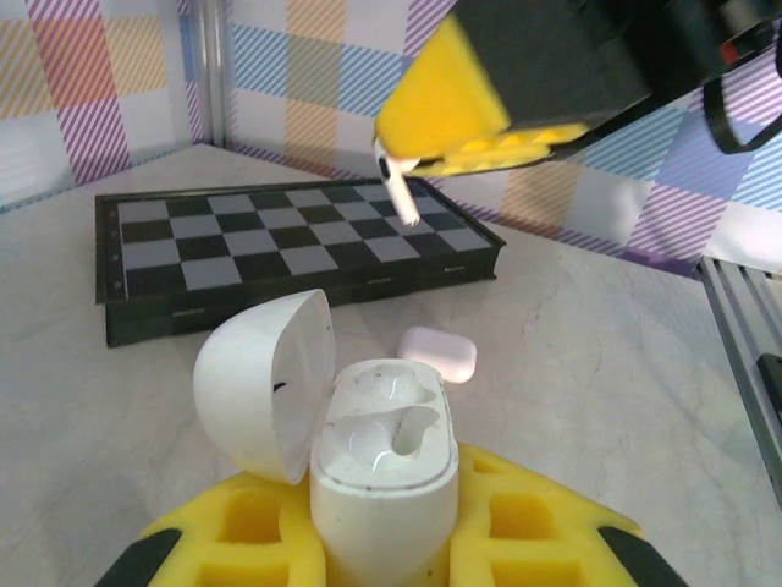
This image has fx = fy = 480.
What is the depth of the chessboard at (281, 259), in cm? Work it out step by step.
Physical span ~ 35.1 cm
Endpoints: (96, 271), (502, 245)
Span in the image = sqrt((502 - 96)**2 + (271 - 245)**2) = 407 px
Distance from the camera = focal length * physical span / span in the image = 480 * 35.1 / 407 = 41.4 cm
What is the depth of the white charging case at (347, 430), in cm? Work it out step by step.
Physical span ~ 4.2 cm
Endpoints: (241, 313), (446, 540)
Span in the image = sqrt((446 - 241)**2 + (540 - 313)**2) = 306 px
Distance from the camera = focal length * physical span / span in the image = 480 * 4.2 / 306 = 6.6 cm
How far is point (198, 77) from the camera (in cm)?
72.0
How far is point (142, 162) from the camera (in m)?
0.670
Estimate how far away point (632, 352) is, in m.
0.422
